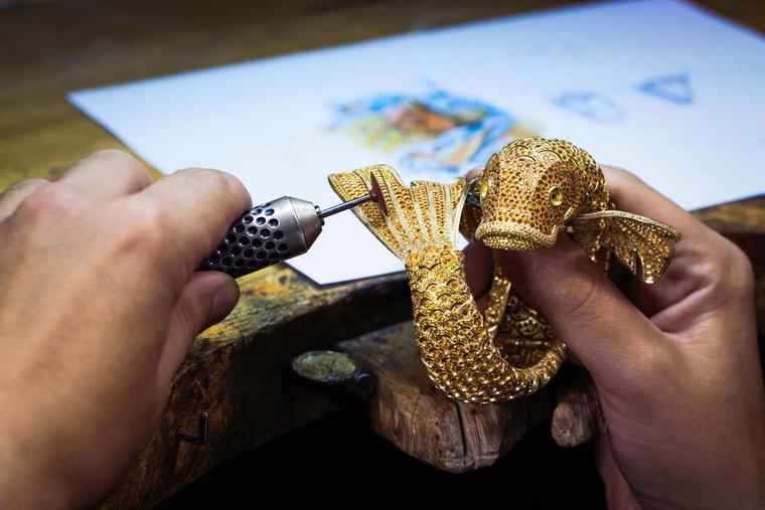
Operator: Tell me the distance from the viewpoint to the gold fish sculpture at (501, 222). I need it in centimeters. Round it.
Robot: Looks like 47 cm.
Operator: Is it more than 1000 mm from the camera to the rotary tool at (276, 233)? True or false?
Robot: false
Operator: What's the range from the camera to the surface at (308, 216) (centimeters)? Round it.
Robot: Maybe 47 cm.
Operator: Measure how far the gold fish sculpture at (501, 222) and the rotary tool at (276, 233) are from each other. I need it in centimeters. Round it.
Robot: 7 cm
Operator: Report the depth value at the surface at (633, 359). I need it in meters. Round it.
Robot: Roughly 0.49 m.
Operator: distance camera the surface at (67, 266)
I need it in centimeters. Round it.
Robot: Depth: 43 cm.
